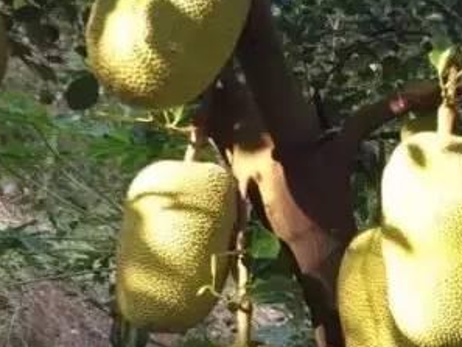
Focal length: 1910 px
Depth to the fruit stem at pixel (243,288), please. In camera coordinates, the fruit stem at pixel (243,288) has a depth of 3.49 meters.
Compute the depth of pixel (131,22) in camera coordinates. The camera sees pixel (131,22) at a depth of 3.43 meters.
How far away from the viewer does pixel (310,209) sit? The estimated depth of pixel (310,209) from the camera is 3.36 meters.
